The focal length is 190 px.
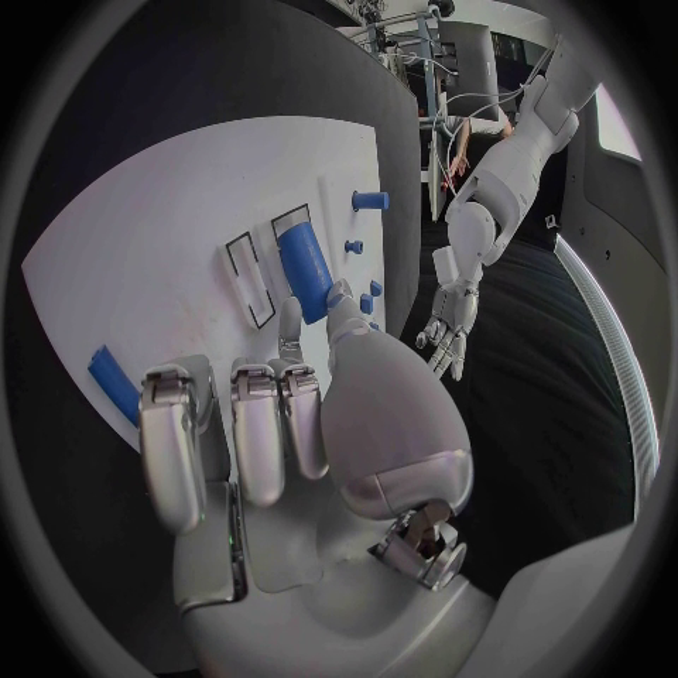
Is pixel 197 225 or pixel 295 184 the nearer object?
pixel 197 225

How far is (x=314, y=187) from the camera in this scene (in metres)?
0.166

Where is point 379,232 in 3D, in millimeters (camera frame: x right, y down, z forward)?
(79, -149, 307)

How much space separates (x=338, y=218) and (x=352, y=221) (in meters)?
0.033

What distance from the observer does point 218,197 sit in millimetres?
101

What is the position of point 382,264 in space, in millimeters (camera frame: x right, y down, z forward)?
(91, -112, 344)

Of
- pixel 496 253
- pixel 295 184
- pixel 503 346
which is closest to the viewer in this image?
pixel 295 184

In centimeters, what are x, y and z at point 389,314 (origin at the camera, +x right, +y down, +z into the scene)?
(13.8, -4.8, 46.2)

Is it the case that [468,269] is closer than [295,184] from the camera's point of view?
No

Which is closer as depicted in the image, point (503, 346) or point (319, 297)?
point (319, 297)

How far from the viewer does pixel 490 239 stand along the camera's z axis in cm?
21.2

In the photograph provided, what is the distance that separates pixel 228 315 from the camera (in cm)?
12.9

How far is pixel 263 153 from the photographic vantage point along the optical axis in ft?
0.384

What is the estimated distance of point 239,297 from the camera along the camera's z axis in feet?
0.429

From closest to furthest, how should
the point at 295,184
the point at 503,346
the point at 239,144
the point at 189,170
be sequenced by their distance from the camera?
1. the point at 189,170
2. the point at 239,144
3. the point at 295,184
4. the point at 503,346

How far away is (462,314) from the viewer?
289 mm

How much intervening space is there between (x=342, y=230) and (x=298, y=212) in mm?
82

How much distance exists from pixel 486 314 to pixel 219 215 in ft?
4.890

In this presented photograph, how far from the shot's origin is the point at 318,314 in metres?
0.147

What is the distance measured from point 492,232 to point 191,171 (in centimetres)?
35.2

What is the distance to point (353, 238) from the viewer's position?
0.773ft

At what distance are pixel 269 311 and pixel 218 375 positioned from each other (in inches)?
2.25

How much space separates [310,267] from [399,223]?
1.187ft
